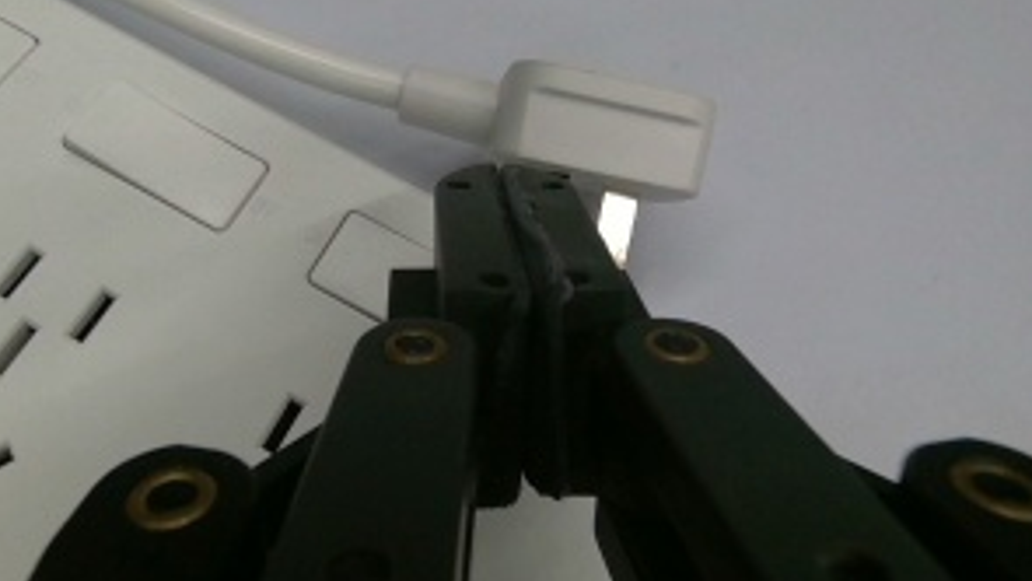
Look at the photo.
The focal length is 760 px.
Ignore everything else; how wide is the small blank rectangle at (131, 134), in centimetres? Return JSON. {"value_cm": 1.4}
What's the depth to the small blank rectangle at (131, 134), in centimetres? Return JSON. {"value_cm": 12.0}
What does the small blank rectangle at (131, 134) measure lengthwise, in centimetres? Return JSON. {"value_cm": 3.0}
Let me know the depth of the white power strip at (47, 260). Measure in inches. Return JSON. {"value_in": 4.4}
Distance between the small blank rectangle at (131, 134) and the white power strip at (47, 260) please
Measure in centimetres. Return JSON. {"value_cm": 2.3}
